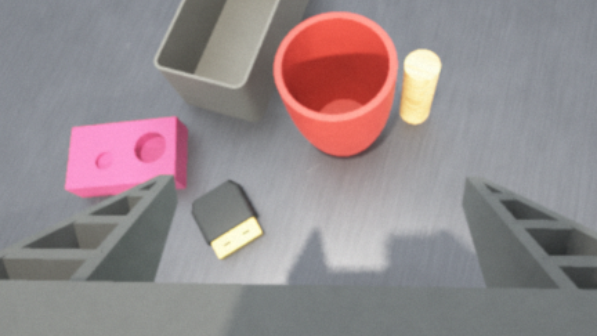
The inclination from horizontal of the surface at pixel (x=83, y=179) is 1 degree.
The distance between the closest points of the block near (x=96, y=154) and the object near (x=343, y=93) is 8.0 cm.
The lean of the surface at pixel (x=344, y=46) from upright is 2 degrees.
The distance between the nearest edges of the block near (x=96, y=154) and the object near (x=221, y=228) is 1.5 cm.
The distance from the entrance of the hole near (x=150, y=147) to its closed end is 1.0 cm.
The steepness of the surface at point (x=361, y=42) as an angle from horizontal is 89 degrees.
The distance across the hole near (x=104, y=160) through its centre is 1.2 cm.
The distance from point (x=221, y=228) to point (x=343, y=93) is 11.8 cm.
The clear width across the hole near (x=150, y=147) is 2.1 cm.
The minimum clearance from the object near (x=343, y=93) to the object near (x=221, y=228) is 5.2 cm.
